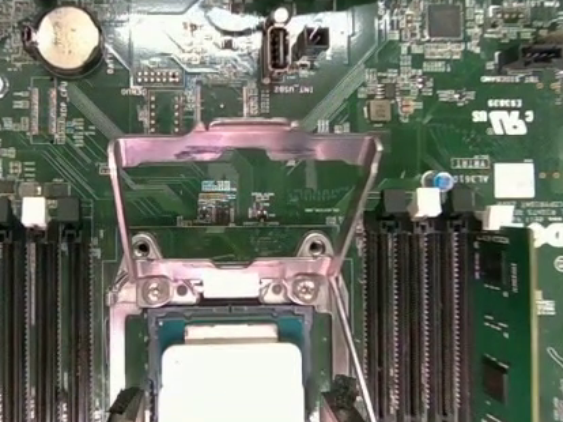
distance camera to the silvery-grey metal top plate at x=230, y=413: 16.4 centimetres
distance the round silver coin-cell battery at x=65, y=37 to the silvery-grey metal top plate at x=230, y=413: 12.6 centimetres
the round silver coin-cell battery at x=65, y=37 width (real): 2.2 centimetres
